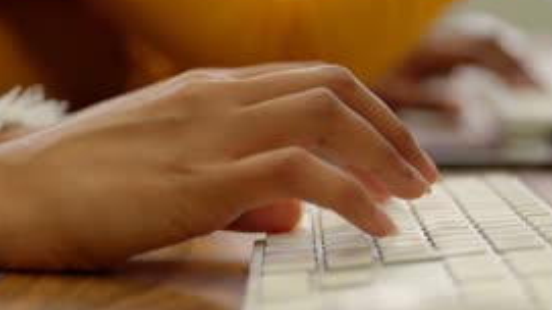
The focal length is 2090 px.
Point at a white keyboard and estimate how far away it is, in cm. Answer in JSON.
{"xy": [440, 264], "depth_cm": 61.8}
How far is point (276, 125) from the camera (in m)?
0.68
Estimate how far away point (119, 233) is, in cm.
67.7
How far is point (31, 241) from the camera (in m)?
0.68
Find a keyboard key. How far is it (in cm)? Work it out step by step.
Location: (477, 268)
Opposite edges: (447, 266), (508, 272)
Size in the image = √((508 - 447)² + (272 - 266)²) = 61 px
Actual size ≈ 1.8 cm
Distance from the camera = focal length · actual size / size in the image = 2090 · 1.8 / 61 = 61.7 cm
